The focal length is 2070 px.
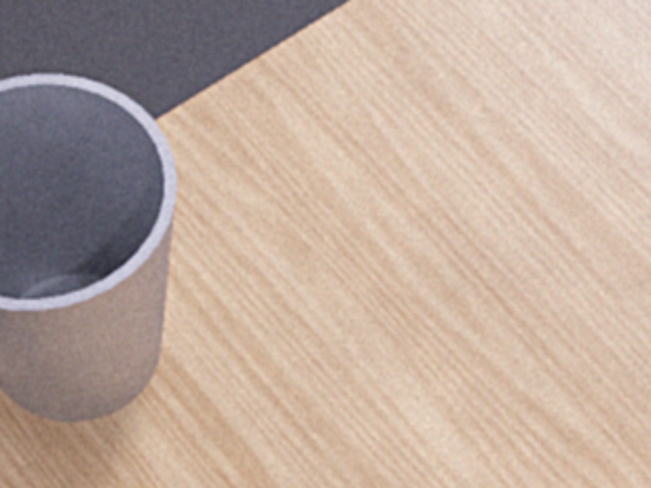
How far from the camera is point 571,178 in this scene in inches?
25.85

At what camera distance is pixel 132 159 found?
58.0cm

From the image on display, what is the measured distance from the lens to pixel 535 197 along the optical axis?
2.143ft

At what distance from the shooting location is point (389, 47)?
68.4 centimetres
